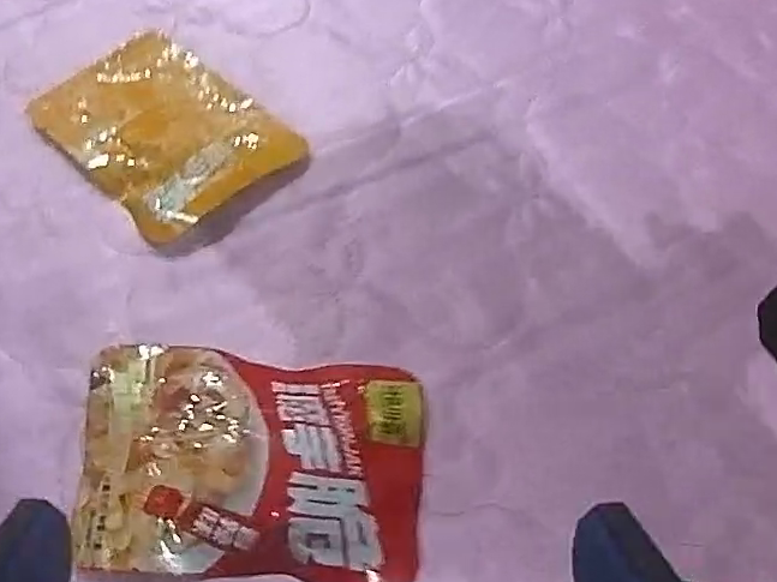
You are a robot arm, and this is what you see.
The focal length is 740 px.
Prompt: For a robot that picked up the pink quilted cover located at 547,77, which way would it carry it to reach the red snack packet located at 253,471, left or right in the frame?
Response: left

Prompt: Along the camera's axes, how far is it from the pink quilted cover located at 547,77 to the orange snack packet located at 169,139 in each of left/right, up/down and forward/back?
Response: left by 13.0 centimeters, down by 3.0 centimeters, back by 2.2 centimeters

Prompt: Assess: is the red snack packet located at 253,471 narrow enough for a finger spread of 3 centimeters?
Response: no

Prompt: If a person carried the red snack packet located at 253,471 to the pink quilted cover located at 547,77, would they be moving it farther from the camera or closer to the camera?
Response: farther

Prompt: In the photo, compared with the red snack packet located at 253,471, is the pink quilted cover located at 547,77 down or up?
Response: up

